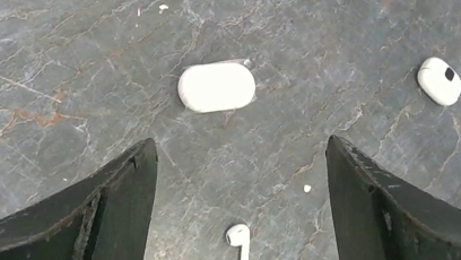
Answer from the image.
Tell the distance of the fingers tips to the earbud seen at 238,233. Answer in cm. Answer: Looks like 20.8 cm.
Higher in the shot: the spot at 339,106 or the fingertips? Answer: The spot at 339,106 is higher in the shot.
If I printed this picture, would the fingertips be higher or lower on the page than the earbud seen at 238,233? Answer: In the picture, the fingertips appear higher than the earbud seen at 238,233.
